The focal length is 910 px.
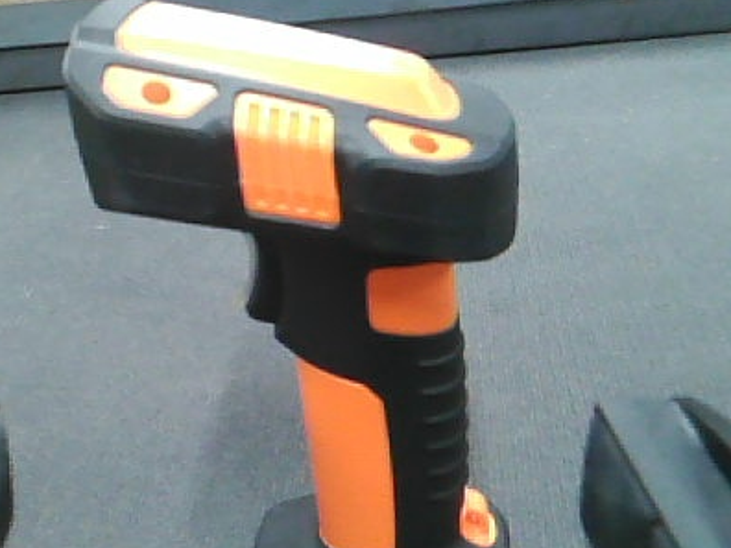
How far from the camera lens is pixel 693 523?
92 millimetres

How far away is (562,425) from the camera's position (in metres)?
0.359

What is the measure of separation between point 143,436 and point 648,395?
19.9 cm

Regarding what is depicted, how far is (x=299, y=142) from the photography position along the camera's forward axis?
0.632 ft

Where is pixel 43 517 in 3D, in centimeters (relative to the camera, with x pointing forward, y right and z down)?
(33.5, -11.8, 8.9)

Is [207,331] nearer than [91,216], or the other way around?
[207,331]

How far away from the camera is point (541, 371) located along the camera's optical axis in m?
0.388

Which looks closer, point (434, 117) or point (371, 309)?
point (434, 117)

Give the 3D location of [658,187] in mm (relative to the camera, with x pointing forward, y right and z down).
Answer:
(522, 162, -49)

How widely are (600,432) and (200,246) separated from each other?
0.422 metres

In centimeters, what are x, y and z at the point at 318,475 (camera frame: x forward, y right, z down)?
(26.6, -1.3, 5.7)

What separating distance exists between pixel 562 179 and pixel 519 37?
0.828ft

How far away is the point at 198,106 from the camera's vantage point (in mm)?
192

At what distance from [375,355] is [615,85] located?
1.600 ft

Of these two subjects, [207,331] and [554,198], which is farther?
[554,198]

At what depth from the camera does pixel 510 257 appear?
0.472m

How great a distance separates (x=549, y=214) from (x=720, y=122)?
6.29 inches

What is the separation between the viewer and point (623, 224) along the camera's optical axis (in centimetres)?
49.1

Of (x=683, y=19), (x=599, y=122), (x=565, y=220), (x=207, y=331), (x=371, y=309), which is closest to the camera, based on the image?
(x=371, y=309)

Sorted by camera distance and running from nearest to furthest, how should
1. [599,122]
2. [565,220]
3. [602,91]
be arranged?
[565,220] → [599,122] → [602,91]

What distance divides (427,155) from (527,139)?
41.8cm

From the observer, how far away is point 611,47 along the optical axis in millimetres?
741

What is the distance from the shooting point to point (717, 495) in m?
0.095
